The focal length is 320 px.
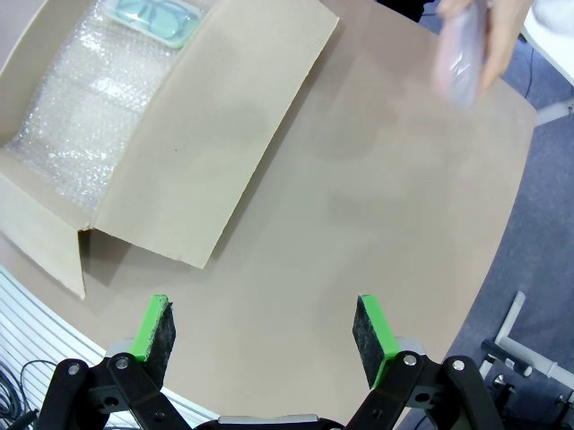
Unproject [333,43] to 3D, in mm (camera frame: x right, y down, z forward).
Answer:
(58, -228, 371)

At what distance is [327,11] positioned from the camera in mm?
332

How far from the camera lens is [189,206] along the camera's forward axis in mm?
317

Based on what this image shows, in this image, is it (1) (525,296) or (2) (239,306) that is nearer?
(2) (239,306)

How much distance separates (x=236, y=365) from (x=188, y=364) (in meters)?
0.062

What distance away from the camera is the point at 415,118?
37.2 cm

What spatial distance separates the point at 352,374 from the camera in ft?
1.230

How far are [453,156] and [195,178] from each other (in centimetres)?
31.3

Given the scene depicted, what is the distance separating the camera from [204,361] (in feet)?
1.223

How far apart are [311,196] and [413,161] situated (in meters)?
0.134

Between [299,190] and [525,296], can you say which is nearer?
[299,190]

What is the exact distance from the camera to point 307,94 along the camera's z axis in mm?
371

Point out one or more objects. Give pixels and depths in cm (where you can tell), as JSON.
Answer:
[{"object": "mint-green case", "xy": [153, 15], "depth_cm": 33.6}, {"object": "blurred pink case", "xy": [459, 54]}]

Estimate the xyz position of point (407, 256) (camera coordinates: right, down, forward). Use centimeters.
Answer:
(14.5, 4.3, 37.4)

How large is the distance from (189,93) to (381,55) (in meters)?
0.250

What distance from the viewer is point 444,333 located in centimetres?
37.5

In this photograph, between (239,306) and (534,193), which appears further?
(534,193)

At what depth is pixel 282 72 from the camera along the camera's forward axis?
12.79 inches
